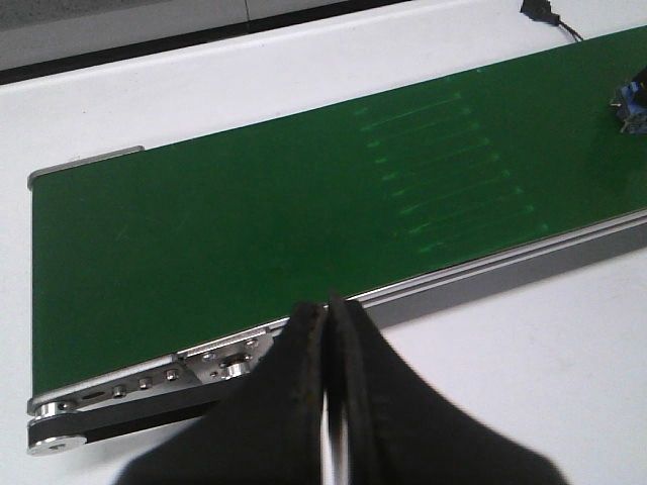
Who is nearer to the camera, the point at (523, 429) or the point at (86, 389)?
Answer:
point at (86, 389)
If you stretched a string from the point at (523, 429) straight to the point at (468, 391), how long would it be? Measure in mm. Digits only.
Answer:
38
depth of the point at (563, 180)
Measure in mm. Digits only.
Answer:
325
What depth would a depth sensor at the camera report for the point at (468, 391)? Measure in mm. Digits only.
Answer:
326
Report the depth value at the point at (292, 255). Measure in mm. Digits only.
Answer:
302
